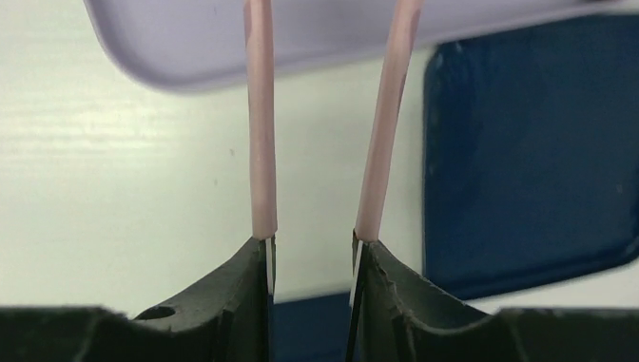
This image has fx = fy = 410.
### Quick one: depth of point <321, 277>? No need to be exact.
about 11 inches

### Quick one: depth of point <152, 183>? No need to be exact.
about 9 inches

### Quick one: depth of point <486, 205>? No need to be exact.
about 11 inches

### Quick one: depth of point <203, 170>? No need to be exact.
about 9 inches

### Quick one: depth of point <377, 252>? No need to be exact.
about 4 inches

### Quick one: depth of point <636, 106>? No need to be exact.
about 11 inches

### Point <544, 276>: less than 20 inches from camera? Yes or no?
yes

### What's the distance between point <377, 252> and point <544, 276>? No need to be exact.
about 10 inches

